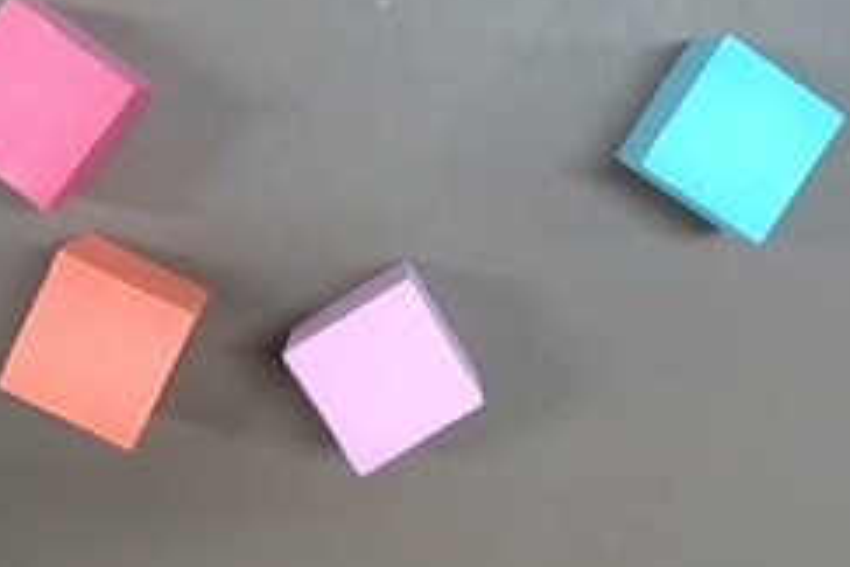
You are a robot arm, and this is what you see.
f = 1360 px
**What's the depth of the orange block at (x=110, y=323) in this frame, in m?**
0.536

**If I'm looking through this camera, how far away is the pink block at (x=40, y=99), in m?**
0.518

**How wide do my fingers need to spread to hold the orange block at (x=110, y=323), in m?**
0.059

